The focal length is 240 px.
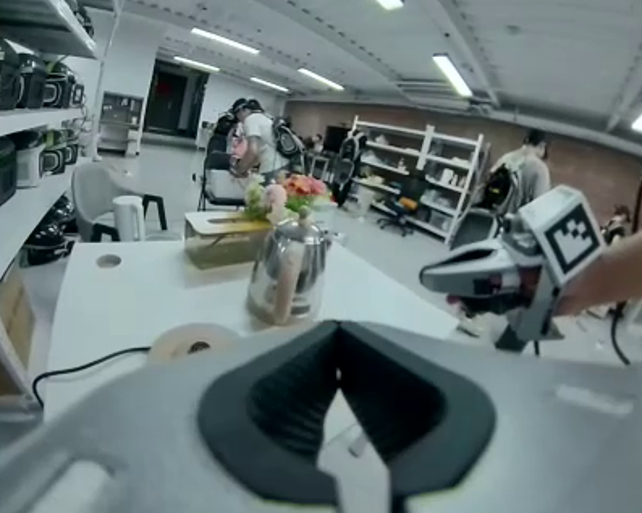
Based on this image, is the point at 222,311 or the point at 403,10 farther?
the point at 403,10

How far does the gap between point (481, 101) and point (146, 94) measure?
6644mm

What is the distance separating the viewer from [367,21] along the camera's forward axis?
2.236 m

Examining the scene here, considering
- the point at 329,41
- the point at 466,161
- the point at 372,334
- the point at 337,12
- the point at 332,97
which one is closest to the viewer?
the point at 372,334

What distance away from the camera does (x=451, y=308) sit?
2.300m

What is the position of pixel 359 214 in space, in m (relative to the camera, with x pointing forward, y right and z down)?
(4.610, 0.752, -0.799)

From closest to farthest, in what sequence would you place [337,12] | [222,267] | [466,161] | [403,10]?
[222,267] → [403,10] → [337,12] → [466,161]

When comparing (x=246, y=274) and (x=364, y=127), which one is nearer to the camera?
(x=246, y=274)

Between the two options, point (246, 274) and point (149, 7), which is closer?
point (246, 274)

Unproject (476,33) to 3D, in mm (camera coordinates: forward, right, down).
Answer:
(1732, 1804, -2448)

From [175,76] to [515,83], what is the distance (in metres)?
6.693

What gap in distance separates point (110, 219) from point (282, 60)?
4780 mm

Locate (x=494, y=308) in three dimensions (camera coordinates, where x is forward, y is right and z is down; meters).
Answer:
(0.265, 0.208, 0.072)

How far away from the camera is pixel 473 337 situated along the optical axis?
196.9 cm

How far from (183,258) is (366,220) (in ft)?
12.975

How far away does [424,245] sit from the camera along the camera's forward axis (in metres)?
3.862

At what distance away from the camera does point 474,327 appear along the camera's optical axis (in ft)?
6.732

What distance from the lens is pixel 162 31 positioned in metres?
3.159

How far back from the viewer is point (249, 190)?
0.688 meters

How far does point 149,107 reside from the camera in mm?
4118

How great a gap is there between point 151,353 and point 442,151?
16.511 feet

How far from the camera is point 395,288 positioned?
71.1 cm

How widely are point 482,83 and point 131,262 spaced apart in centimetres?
431.6
